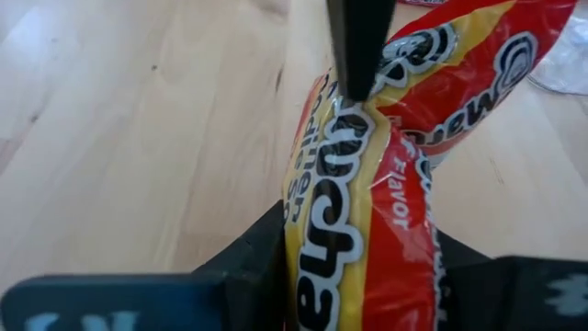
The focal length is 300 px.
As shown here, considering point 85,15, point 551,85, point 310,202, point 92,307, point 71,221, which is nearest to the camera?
point 92,307

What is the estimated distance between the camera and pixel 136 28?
22.2 cm

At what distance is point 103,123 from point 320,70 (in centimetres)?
15.6

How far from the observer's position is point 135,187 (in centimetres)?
15.8

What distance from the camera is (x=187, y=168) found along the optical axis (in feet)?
0.557

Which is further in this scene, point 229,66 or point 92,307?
point 229,66

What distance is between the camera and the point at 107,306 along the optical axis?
0.117 ft

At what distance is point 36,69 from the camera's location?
186mm

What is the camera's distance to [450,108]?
7.2 centimetres

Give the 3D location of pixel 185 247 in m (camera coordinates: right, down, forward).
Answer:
(-0.054, 0.041, 0.147)

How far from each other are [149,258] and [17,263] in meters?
0.054

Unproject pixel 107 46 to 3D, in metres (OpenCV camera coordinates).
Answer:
(-0.131, -0.083, 0.207)

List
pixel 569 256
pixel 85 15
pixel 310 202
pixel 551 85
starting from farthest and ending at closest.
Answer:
pixel 551 85 > pixel 85 15 > pixel 569 256 > pixel 310 202

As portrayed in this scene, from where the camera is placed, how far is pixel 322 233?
6.1cm

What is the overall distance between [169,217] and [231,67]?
120 mm

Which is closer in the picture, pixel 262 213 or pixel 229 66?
pixel 262 213

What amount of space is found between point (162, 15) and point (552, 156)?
1.091 feet

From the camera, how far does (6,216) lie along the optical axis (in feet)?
0.456

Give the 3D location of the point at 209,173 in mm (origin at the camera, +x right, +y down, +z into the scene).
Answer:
(-49, 5, 171)

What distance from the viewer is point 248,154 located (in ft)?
0.599

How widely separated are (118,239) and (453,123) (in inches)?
5.93

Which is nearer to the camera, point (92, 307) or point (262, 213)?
point (92, 307)

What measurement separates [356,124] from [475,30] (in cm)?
3.7
